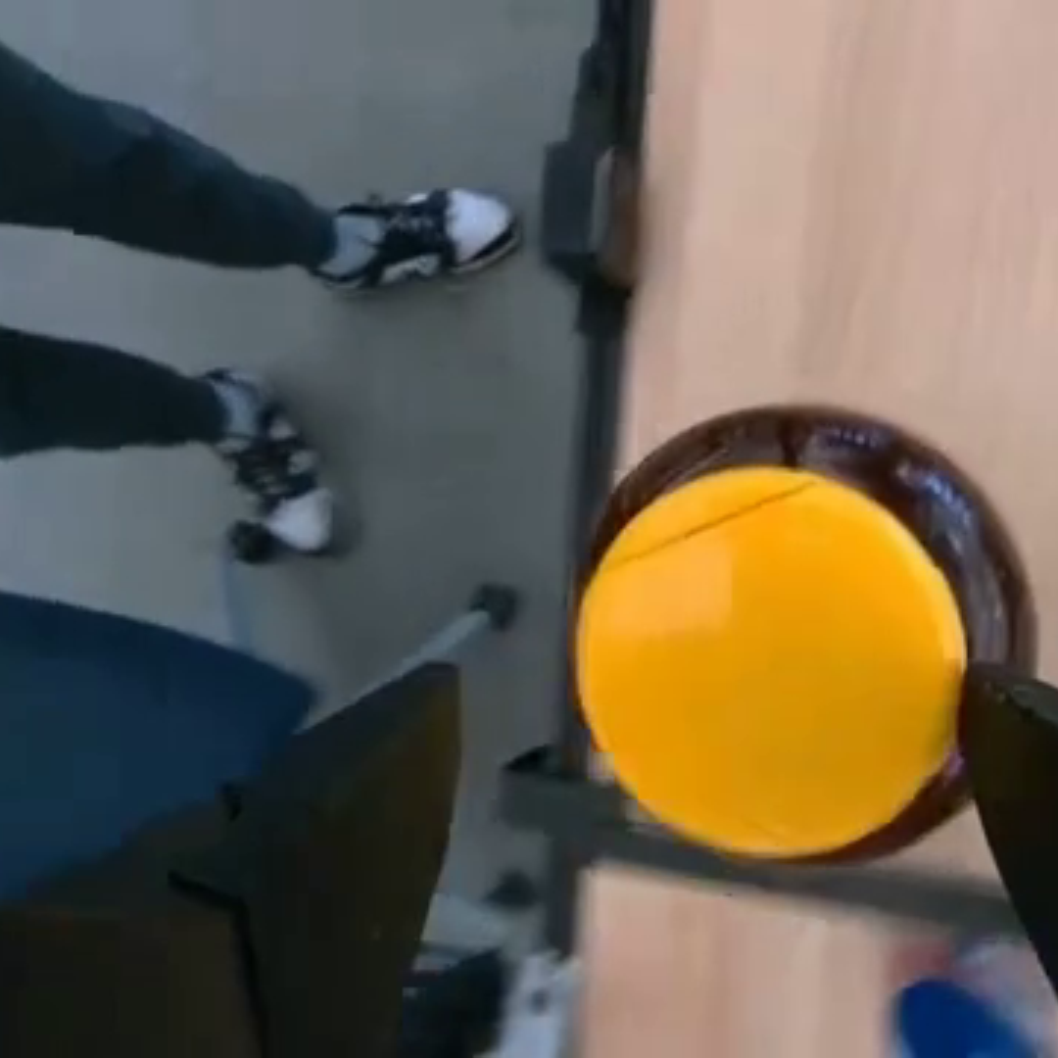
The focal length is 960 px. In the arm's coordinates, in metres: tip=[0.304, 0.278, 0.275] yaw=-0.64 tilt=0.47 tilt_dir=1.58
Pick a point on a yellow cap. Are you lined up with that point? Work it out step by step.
Yellow cap: at (771, 630)
Where the gripper would land: (728, 693)
Error right in the image ≈ 0.005 m
Error up in the image ≈ 0.008 m
Image right, in the arm's axes = (cos(yaw), sin(yaw)) = (cos(-0.64), sin(-0.64)) = (0.802, -0.597)
Image up, in the arm's axes = (-sin(yaw), cos(yaw)) = (0.597, 0.802)
Move = error right × image right + error up × image up = 0.005 × (0.802, -0.597) + 0.008 × (0.597, 0.802) = (0.009, 0.003) m
New position = tip + move = (0.304, 0.278) + (0.009, 0.003) = (0.313, 0.281) m
Distance to move = √(0.009² + 0.003²) = 0.009 m
Lined up (within 0.02 m)? 0.009 < 0.02, so yes
